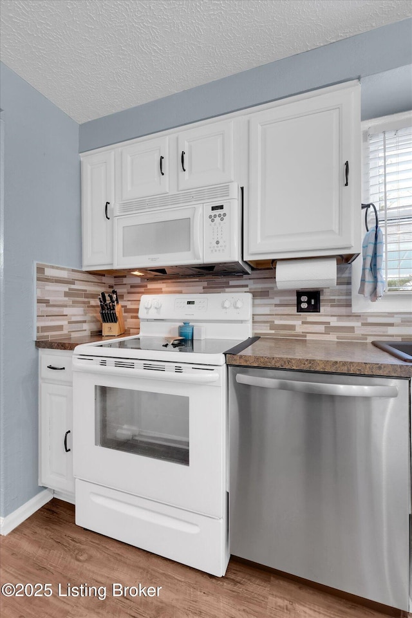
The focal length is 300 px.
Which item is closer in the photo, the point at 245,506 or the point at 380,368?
the point at 380,368

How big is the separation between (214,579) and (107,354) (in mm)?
1081

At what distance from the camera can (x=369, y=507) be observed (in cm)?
110

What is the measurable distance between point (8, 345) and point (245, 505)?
1.42 m

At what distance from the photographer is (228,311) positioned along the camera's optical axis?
1.81 meters

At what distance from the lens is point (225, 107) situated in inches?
64.3

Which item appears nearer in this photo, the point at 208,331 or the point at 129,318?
the point at 208,331

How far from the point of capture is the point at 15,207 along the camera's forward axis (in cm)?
160

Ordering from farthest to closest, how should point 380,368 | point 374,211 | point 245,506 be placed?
point 374,211 > point 245,506 > point 380,368

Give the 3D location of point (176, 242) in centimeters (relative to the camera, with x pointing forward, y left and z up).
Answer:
(170, 17, 38)

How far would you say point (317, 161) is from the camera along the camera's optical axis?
1.46m

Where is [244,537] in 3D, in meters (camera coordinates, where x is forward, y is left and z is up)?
(1.28, -0.17, -0.99)

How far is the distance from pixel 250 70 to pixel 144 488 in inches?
86.0

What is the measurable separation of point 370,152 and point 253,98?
29.6 inches

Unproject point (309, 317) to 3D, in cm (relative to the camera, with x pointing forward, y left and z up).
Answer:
(177, -62, -5)

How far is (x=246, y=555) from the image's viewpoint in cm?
128

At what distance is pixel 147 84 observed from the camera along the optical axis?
5.52ft

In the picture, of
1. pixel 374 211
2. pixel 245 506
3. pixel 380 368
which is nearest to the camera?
pixel 380 368

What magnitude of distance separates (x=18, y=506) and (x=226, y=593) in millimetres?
1177

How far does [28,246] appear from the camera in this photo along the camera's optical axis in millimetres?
1682

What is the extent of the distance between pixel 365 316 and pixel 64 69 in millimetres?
2114

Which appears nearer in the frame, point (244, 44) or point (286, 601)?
point (286, 601)

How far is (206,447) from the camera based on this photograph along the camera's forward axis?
1254 mm
